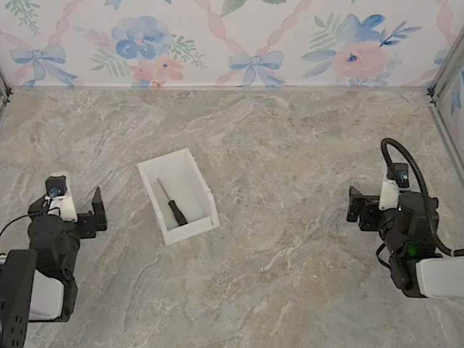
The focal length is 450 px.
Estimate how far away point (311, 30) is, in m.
1.119
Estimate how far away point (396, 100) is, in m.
1.204
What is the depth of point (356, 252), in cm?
93.8
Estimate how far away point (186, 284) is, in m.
0.897
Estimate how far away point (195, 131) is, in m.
1.143
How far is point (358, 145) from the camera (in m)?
1.112
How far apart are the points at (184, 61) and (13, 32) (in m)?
0.429
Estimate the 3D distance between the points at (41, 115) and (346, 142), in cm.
77.5
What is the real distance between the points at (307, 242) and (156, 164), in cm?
36.0
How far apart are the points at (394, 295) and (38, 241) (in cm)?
66.9
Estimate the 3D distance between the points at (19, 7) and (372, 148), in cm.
90.9
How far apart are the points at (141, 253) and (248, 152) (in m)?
0.351
